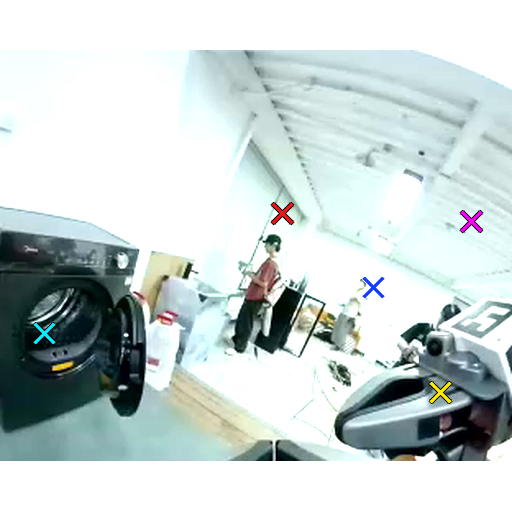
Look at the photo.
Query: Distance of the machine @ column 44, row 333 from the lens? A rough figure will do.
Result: 90 cm.
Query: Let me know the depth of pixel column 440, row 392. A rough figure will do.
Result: 14 cm.
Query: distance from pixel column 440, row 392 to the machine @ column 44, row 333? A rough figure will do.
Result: 135 cm.
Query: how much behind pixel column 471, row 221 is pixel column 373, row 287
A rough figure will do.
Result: 246 cm.
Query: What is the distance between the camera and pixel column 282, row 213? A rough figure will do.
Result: 488 cm.
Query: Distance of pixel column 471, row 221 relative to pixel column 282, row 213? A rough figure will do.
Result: 317 cm.
